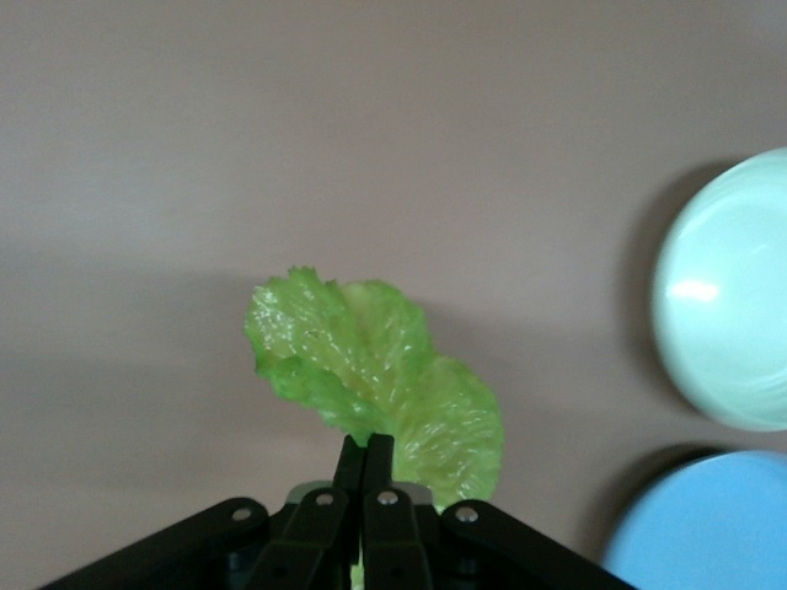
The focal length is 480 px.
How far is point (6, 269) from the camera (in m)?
0.29
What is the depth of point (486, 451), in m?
0.17
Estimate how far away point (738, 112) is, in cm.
35.4
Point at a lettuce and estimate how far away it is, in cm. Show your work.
Position in the image: (374, 375)
Endpoints: (260, 286), (501, 459)
Size in pixels = √((501 - 260)² + (459 - 286)²) = 297 px
True size ≈ 10.6 cm
Distance = focal length × true size / size in pixels = 480 × 10.6 / 297 = 17.1 cm
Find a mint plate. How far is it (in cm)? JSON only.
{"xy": [728, 309], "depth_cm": 35.4}
